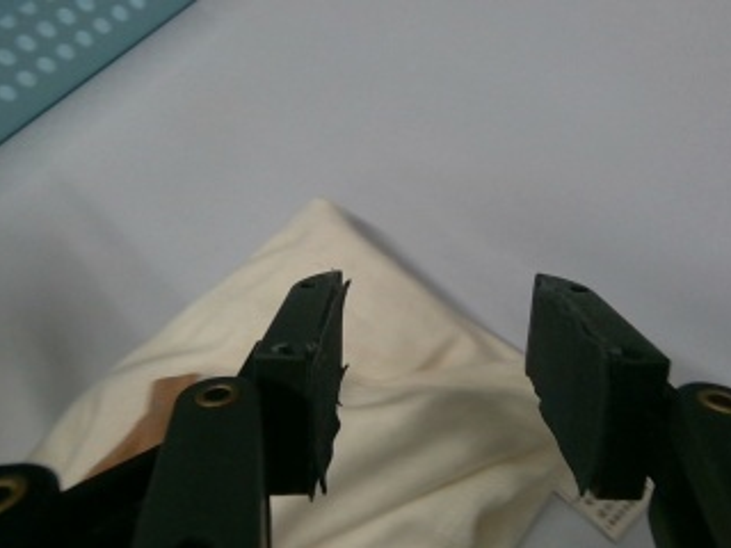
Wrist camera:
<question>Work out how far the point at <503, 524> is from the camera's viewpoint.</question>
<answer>Its depth is about 13.0 cm.</answer>
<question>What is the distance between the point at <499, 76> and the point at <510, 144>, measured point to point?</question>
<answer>Somewhere around 4.7 cm.</answer>
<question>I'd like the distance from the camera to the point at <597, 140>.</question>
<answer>Looks like 19.6 cm.</answer>
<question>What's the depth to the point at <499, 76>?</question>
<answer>The depth is 23.3 cm.</answer>
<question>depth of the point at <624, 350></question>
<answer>Close to 7.0 cm.</answer>
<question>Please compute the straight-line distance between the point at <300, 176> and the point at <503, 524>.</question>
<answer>About 16.7 cm.</answer>
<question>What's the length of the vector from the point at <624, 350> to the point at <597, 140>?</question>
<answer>15.2 cm or so.</answer>
